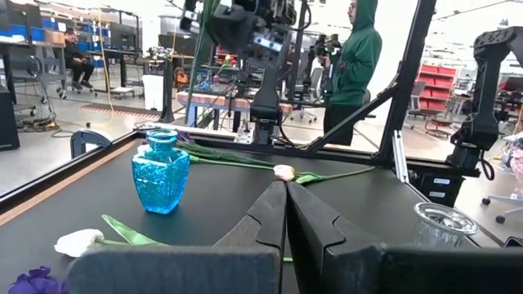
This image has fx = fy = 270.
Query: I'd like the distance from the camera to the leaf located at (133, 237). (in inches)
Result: Approx. 13.1 in
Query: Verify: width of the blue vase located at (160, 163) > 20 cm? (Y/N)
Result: N
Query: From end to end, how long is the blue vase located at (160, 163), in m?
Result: Approx. 0.133 m
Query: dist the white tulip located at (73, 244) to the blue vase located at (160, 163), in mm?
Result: Approx. 142 mm
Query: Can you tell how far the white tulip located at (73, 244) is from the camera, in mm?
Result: Approx. 320 mm
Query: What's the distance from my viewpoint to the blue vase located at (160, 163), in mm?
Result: Approx. 385 mm
